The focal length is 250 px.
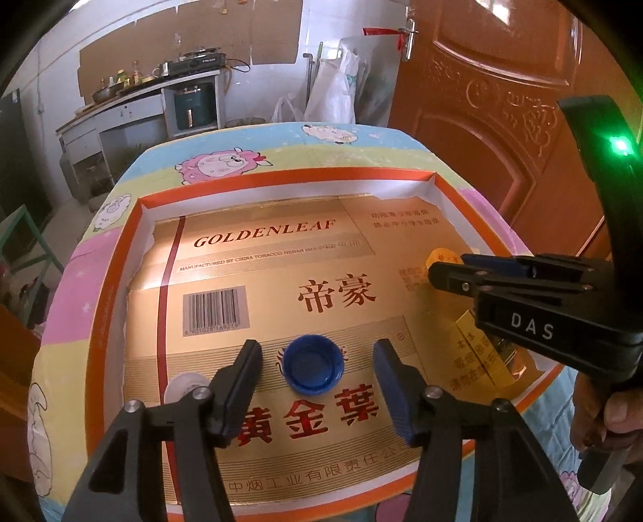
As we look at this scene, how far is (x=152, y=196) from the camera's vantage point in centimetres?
17.0

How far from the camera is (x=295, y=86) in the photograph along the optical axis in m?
1.410

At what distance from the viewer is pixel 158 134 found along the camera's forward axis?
1.209 metres

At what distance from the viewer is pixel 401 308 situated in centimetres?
15.2

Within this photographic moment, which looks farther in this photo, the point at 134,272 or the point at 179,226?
the point at 179,226

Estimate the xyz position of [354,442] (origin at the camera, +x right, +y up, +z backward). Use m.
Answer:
(0.018, -0.082, -0.104)

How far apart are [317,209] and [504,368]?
0.191 meters

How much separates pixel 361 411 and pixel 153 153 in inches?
18.54

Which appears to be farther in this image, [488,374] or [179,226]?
[179,226]

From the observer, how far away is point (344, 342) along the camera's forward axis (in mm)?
137

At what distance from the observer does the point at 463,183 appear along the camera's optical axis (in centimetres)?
31.1

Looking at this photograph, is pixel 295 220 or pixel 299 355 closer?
pixel 299 355

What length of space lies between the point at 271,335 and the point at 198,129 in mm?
1587

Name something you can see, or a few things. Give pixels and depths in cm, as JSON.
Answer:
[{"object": "barcode", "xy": [215, 310], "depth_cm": 13.8}, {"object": "gold cardboard sheet", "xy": [281, 281], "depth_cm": 15.7}, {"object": "blue cap", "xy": [313, 363], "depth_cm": 12.1}]

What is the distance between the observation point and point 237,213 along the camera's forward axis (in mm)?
201

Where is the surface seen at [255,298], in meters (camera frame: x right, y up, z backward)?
(-0.039, -0.011, -0.147)

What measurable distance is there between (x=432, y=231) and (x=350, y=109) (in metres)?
1.203

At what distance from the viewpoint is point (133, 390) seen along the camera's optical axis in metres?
0.103
